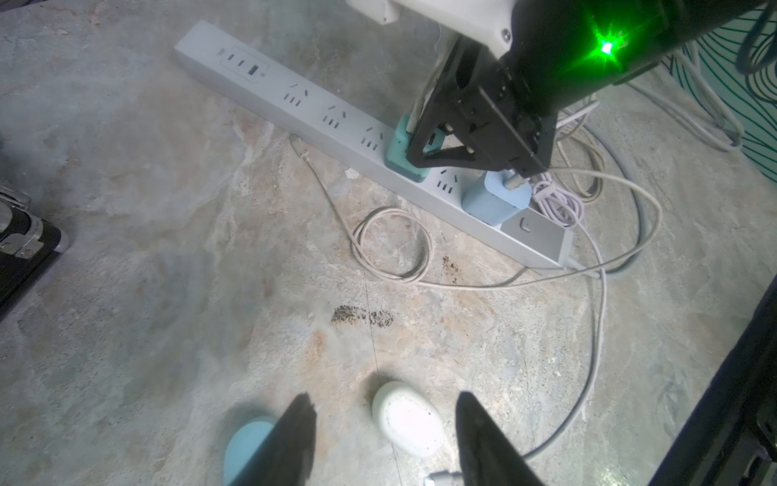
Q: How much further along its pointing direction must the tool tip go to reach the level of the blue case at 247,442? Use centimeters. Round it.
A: 5 centimeters
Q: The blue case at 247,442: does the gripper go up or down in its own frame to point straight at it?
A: down
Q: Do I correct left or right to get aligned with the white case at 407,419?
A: right
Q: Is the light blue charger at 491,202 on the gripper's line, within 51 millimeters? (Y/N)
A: N
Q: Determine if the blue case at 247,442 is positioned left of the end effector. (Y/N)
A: Y
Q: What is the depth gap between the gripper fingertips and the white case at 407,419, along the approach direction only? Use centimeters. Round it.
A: 7 centimeters
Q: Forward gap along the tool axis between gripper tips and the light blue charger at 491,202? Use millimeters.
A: 169 millimeters
